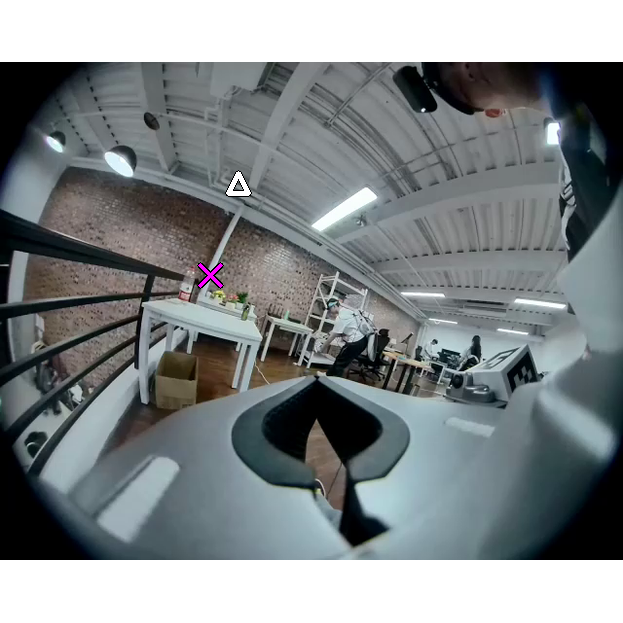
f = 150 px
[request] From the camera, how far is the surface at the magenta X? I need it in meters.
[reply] 2.11
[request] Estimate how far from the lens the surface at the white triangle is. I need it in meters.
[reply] 1.94
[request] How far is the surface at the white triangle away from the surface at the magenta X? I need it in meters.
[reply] 1.70
